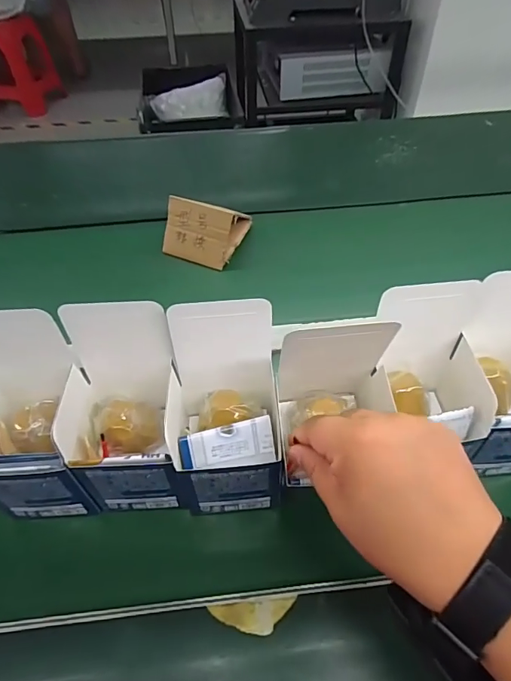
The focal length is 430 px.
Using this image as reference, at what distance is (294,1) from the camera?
1683 mm

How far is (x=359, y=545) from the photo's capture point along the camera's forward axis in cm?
24.5

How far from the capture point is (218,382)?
380 millimetres

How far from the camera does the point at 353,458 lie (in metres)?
0.240

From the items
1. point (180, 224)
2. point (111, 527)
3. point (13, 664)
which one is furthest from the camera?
point (180, 224)

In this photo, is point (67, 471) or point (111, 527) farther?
point (111, 527)

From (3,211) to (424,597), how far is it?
825mm

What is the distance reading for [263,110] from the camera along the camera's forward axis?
190.5cm

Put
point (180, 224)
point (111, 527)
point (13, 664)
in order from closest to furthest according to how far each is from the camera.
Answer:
point (13, 664), point (111, 527), point (180, 224)

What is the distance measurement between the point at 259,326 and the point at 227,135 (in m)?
0.710

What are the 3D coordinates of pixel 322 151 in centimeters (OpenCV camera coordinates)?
(13.5, -37.9, 86.1)

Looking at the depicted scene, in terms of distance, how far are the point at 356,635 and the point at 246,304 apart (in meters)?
0.270

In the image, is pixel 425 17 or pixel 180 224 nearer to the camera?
pixel 180 224

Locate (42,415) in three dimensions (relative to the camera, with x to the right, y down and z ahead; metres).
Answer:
(-0.179, 0.063, 0.361)

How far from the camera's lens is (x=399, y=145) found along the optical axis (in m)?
0.849

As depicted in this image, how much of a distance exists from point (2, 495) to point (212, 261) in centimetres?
38.2

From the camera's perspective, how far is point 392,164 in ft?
2.699

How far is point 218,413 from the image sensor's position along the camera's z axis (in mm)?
364

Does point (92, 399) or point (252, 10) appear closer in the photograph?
point (92, 399)

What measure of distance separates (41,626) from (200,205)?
499 mm

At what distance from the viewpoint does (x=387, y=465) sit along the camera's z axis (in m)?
0.235

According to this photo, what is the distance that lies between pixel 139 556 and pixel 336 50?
2.011 m

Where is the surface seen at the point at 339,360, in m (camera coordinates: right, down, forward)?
(0.065, 0.015, 0.332)
